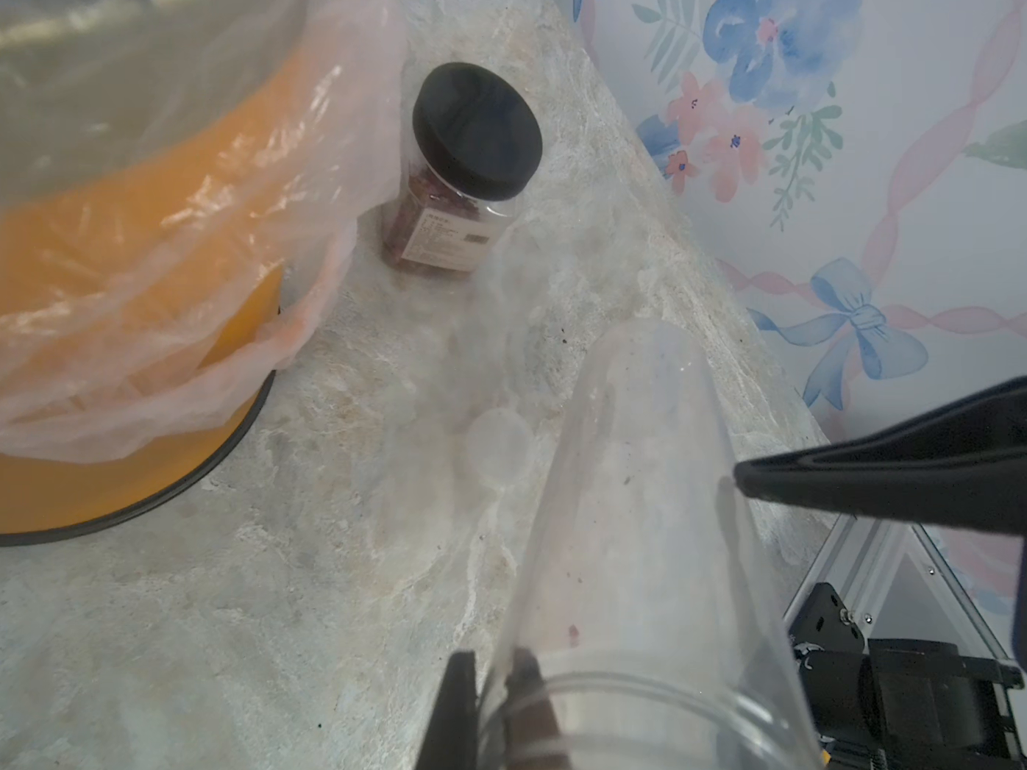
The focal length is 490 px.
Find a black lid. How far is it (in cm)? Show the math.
Position in the image: (474, 121)
Edge pixels: (419, 93), (535, 170)
Apparent span = sqrt((535 - 419)**2 + (170 - 93)**2) = 139 px
Real span ~ 8.2 cm
Depth = focal length * real span / apparent span = 490 * 8.2 / 139 = 28.9 cm
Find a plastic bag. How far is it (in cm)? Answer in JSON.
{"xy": [82, 149], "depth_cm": 7.6}
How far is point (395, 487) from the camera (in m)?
0.33
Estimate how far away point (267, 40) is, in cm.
9.0
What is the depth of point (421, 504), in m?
0.34
